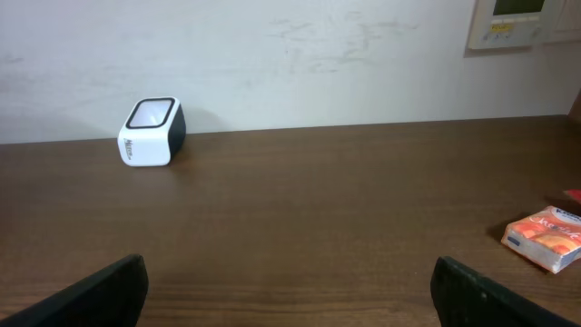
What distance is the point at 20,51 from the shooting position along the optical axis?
0.56 m

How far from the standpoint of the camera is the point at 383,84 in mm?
587

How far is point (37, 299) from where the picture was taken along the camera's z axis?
294mm

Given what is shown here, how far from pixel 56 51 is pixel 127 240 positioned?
1.469ft

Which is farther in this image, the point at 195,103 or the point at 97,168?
the point at 195,103

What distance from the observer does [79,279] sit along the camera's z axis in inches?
12.32

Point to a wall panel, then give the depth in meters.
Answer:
(522, 23), 0.526 meters

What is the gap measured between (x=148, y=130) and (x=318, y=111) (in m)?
0.33

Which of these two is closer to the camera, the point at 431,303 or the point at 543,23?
the point at 431,303

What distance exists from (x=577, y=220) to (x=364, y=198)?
221mm

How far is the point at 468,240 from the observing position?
0.33m

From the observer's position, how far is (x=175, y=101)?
56.0 cm

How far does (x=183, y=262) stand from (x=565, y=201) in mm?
480

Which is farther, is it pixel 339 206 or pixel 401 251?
pixel 339 206

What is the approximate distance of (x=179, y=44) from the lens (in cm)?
55.6

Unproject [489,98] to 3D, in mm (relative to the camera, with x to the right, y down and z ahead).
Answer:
(413, -131, 597)

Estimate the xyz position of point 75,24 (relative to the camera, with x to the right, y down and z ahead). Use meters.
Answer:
(-0.394, -0.255, 0.542)

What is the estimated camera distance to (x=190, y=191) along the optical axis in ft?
1.47
